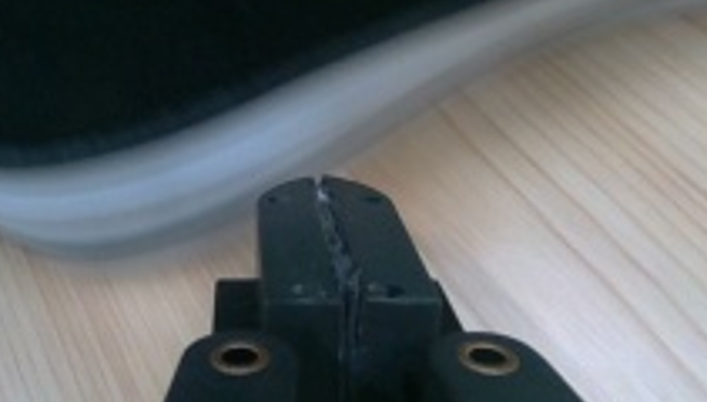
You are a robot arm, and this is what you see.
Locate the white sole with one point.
x=219, y=189
